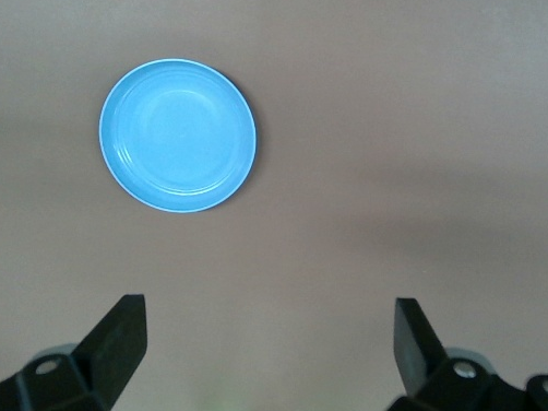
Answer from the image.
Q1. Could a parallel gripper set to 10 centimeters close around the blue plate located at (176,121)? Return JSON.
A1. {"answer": false}

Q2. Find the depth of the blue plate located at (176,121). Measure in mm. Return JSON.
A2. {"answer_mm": 549}

